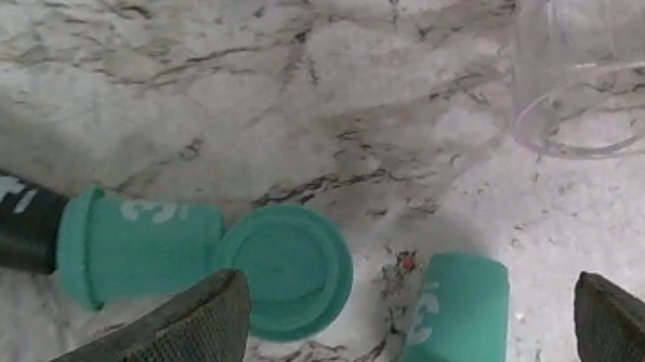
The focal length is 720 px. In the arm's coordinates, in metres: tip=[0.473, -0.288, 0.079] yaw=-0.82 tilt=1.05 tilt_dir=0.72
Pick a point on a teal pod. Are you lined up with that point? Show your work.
Teal pod: pixel (285, 275)
Spot straight below the gripper: (387, 299)
Gap right in the picture ≈ -0.026 m
Gap up in the picture ≈ 0.004 m
Picture right, in the arm's axes = (cos(yaw), sin(yaw)) = (cos(-0.82), sin(-0.82)) = (0.682, -0.731)
Picture up, in the arm's axes = (-sin(yaw), cos(yaw)) = (0.731, 0.682)
Move = gap right × picture right + gap up × picture up = -0.026 × (0.682, -0.731) + 0.004 × (0.731, 0.682) = (-0.015, 0.022) m
New position = tip + move = (0.473, -0.288) + (-0.015, 0.022) = (0.458, -0.266) m
Distance to move = √((-0.015)² + 0.022²) = 0.027 m
Lined up (within 0.02 m)? 0.027 ≥ 0.02, so no
